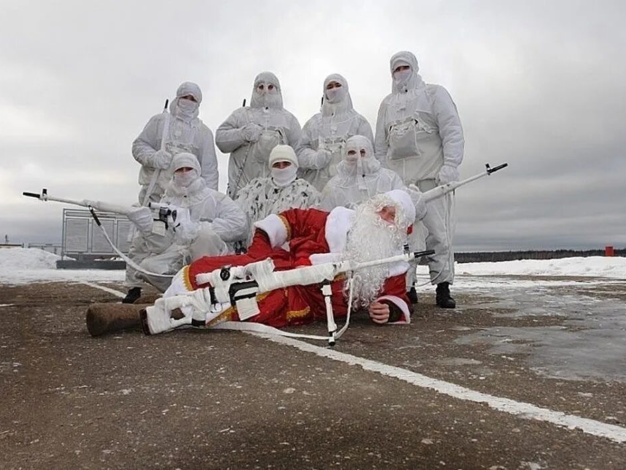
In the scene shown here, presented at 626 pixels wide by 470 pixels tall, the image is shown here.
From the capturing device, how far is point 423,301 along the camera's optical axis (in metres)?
6.22

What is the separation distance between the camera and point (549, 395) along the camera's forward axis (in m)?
2.21

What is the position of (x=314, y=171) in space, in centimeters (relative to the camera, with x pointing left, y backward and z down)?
(-2, -666, -73)

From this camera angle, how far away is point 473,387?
2344 millimetres

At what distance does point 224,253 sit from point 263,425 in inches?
148

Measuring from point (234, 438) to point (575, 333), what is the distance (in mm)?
2863

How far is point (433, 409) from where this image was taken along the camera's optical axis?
202 centimetres

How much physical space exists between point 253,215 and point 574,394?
403cm

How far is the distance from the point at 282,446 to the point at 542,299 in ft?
18.2

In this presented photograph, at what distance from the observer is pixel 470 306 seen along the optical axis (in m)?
5.67

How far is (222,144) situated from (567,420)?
5657 millimetres

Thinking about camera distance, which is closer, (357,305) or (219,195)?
(357,305)

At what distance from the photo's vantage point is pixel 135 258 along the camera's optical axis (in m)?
6.08

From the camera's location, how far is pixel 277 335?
3.70m

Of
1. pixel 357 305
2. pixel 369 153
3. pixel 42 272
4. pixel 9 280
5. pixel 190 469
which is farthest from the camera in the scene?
pixel 42 272

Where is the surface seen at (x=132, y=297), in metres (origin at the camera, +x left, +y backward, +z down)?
(1.84, -5.98, 0.63)

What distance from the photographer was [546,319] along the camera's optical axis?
457 cm

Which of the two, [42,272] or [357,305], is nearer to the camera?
[357,305]

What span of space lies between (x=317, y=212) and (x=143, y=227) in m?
1.76

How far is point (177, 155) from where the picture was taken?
5839 millimetres

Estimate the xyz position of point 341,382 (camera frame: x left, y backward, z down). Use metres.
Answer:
(-0.12, -2.42, 0.61)

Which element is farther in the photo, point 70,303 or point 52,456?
point 70,303

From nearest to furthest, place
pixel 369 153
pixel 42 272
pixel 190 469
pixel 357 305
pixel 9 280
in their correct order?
pixel 190 469
pixel 357 305
pixel 369 153
pixel 9 280
pixel 42 272
